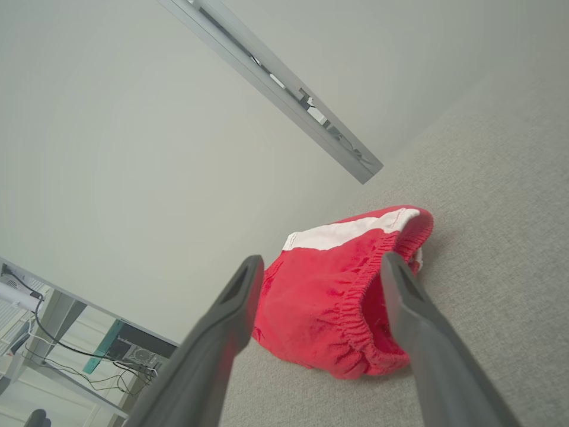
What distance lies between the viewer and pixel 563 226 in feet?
0.479

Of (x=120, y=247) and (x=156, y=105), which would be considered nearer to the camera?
(x=156, y=105)

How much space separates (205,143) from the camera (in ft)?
2.313

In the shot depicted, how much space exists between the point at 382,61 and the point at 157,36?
452 mm

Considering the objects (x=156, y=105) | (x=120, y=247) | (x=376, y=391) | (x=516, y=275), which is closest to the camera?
(x=516, y=275)

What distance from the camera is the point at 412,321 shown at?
0.246ft

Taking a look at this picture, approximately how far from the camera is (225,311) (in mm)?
79

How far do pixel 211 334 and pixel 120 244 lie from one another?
0.909 m

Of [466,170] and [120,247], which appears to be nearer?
[466,170]

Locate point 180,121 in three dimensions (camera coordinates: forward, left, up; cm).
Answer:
(68.6, 23.3, 20.8)

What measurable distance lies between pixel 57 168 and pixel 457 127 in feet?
2.899

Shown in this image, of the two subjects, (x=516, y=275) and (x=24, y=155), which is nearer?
(x=516, y=275)

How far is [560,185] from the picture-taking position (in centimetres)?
16.2

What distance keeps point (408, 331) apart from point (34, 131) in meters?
0.922

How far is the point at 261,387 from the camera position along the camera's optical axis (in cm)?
30.4

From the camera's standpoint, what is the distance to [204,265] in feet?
2.904

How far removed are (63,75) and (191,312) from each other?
721mm

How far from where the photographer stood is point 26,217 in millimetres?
841

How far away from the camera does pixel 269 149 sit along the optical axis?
693 mm

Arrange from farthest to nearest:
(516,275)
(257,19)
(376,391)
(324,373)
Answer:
(257,19)
(324,373)
(376,391)
(516,275)

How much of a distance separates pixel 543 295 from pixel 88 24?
82.2 cm

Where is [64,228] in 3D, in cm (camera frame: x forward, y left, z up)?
(85.1, 59.7, -4.0)

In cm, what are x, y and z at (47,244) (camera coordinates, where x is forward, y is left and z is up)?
(88.0, 66.7, -8.8)
